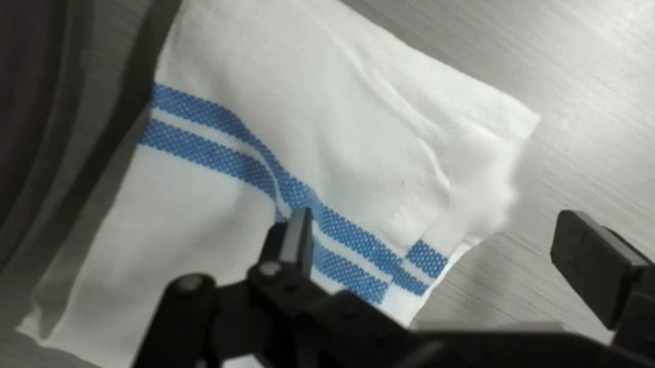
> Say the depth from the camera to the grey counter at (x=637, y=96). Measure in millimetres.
Close to 197mm.
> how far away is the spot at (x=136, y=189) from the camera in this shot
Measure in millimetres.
177mm.
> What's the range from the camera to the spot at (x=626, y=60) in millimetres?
Around 194mm.
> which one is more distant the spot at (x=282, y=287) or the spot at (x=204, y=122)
The spot at (x=204, y=122) is the more distant one.
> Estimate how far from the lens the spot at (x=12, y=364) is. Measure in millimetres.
Its depth is about 205mm.
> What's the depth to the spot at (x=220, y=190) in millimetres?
Around 181mm.
